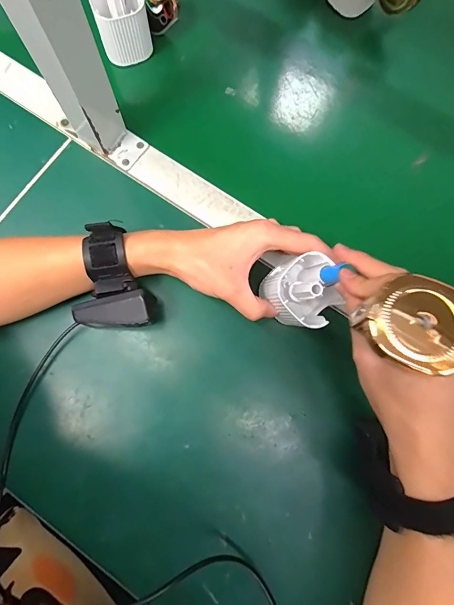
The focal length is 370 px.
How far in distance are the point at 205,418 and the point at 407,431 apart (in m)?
0.167

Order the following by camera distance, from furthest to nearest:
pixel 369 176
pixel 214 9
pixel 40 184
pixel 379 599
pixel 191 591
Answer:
pixel 369 176
pixel 214 9
pixel 40 184
pixel 191 591
pixel 379 599

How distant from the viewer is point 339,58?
44.6 centimetres

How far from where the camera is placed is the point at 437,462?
0.247 m

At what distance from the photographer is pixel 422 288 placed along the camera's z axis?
216mm

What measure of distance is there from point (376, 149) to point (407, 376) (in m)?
0.366

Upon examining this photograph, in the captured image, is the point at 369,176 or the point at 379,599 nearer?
the point at 379,599

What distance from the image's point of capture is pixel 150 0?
356 mm

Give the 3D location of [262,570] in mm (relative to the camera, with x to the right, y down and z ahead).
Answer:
(28, 221, 331)

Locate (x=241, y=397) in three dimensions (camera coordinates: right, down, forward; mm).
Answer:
(13, 86, 352)

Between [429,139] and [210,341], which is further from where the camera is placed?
[429,139]

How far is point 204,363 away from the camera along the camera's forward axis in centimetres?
35.6

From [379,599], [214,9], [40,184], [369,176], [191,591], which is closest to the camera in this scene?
[379,599]

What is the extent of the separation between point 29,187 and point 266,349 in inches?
11.66

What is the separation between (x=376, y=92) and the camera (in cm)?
44.1

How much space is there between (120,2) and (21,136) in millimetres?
176

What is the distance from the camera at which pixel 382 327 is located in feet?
0.709

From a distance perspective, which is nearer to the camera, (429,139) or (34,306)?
(34,306)

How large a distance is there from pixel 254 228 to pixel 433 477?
0.206 meters

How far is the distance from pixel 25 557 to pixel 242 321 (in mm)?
270

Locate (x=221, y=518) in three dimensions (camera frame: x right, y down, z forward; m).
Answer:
(-0.005, 0.183, 0.337)

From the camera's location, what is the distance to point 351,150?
497 millimetres

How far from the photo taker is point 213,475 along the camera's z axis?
0.339m
